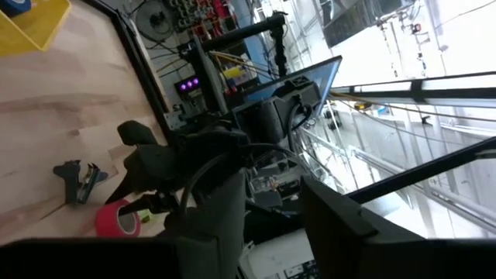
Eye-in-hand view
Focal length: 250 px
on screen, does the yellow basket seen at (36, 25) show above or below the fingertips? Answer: above
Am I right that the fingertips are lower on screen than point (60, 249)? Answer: no
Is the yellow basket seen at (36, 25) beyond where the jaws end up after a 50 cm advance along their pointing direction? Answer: no
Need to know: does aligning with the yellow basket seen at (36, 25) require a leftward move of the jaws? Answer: yes
